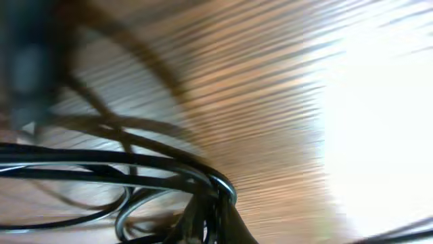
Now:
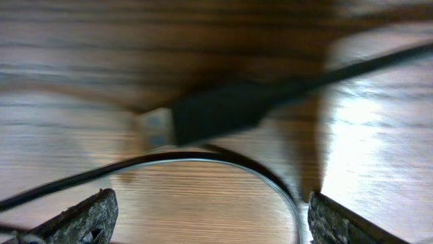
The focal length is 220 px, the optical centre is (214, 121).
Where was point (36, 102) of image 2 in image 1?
out of view
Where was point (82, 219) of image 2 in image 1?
on the gripper
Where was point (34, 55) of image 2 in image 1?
out of view
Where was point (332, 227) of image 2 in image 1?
on the gripper
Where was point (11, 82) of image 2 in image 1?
out of view
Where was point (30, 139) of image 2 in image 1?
out of view
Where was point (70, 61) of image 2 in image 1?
out of view
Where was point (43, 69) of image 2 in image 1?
out of view
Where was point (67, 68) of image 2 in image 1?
out of view
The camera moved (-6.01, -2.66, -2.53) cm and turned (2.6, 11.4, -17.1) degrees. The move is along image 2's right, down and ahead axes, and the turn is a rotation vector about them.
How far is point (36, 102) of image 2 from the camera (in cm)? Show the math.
Same point in image 1: out of view, so can't triangulate
Depth by eye ~ 7.3 cm
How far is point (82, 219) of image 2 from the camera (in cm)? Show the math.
Same point in image 1: it moves with the camera, so can't triangulate
Depth by eye ~ 7.1 cm
